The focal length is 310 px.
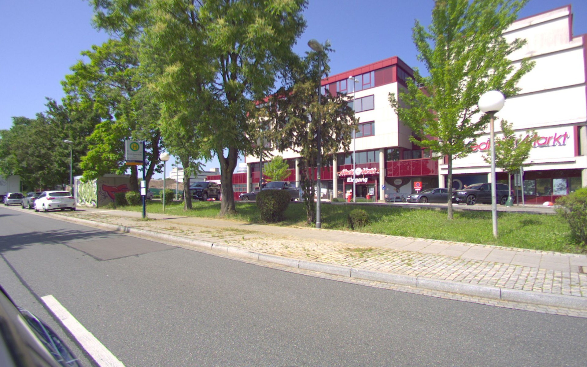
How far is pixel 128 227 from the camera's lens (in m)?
10.8

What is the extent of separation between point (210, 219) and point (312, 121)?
6770 mm

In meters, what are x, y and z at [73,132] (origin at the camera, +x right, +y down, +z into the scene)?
(-23.88, -5.33, 33.77)

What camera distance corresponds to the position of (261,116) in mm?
9985

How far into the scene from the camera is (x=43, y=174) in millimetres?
38495

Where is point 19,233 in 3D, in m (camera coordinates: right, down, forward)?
(-9.84, 1.80, 11.14)

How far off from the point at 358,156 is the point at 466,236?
37.3 m

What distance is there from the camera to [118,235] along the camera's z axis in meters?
10.1

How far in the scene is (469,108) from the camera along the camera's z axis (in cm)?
948

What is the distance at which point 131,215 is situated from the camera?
17536 mm

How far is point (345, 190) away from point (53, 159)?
36.4m

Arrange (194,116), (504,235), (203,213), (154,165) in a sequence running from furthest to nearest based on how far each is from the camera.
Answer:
(154,165), (203,213), (194,116), (504,235)

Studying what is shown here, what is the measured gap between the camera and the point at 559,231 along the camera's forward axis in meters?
7.56

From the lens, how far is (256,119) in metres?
11.3

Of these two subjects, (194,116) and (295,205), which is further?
(295,205)

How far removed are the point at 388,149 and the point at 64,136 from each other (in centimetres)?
3905

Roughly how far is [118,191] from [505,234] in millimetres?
28097

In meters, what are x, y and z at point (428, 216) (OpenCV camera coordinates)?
(4.83, 1.14, 10.54)

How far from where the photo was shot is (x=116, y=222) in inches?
507

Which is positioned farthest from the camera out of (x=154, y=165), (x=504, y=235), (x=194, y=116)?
(x=154, y=165)

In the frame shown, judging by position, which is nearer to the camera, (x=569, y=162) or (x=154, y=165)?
(x=154, y=165)

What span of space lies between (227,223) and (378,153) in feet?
112
